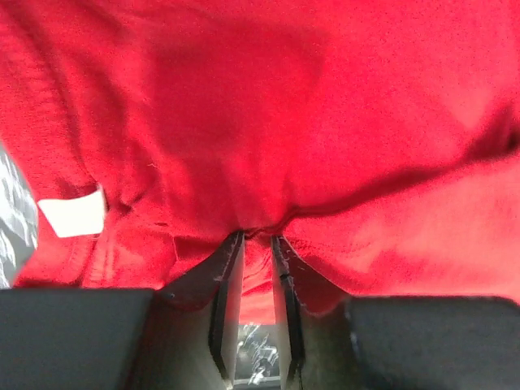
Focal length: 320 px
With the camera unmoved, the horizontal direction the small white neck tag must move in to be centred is right.
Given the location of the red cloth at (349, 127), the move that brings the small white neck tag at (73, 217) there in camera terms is 11 centimetres right, 3 centimetres up and 1 centimetre back.
